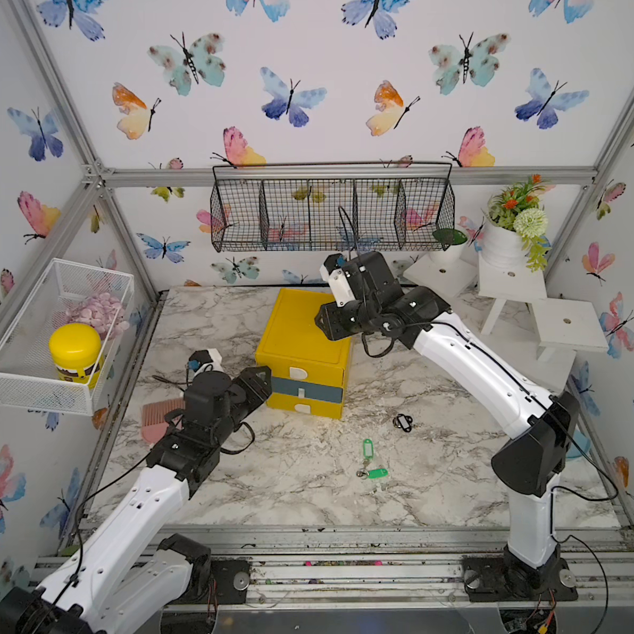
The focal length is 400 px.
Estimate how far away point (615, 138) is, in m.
0.877
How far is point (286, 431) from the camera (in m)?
0.951
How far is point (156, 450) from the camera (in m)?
0.582
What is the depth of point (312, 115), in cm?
88.6
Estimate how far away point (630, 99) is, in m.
0.831
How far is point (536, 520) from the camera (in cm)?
57.4
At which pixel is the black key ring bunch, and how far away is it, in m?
(403, 421), 0.963 m
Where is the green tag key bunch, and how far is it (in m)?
(364, 473), 0.884 m
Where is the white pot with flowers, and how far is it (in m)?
(516, 233), 0.863 m
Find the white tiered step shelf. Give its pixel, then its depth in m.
(542, 336), 0.929 m
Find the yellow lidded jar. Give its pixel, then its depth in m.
(75, 348), 0.646 m
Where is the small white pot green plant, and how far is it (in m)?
(450, 241), 1.038 m
